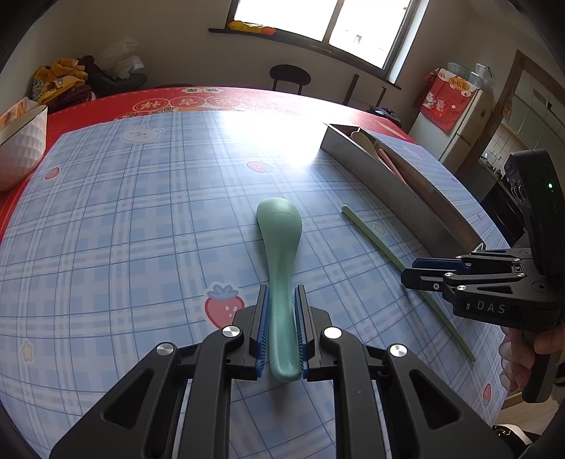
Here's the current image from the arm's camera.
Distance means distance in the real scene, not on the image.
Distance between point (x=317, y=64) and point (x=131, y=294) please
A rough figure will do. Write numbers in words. one hundred fifty-two centimetres
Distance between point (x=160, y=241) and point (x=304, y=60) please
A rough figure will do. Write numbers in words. one hundred forty-one centimetres
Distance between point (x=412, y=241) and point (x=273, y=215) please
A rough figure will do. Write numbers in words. seventeen centimetres
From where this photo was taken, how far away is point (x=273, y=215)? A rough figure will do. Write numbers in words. sixteen centimetres
